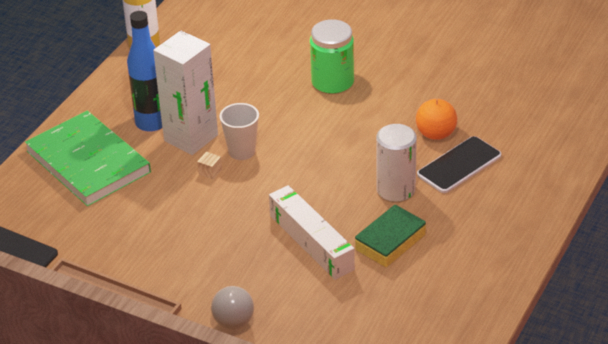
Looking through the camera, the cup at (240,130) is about 265 cm away.
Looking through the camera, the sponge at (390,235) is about 250 cm away.
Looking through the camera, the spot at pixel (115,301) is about 173 cm away.
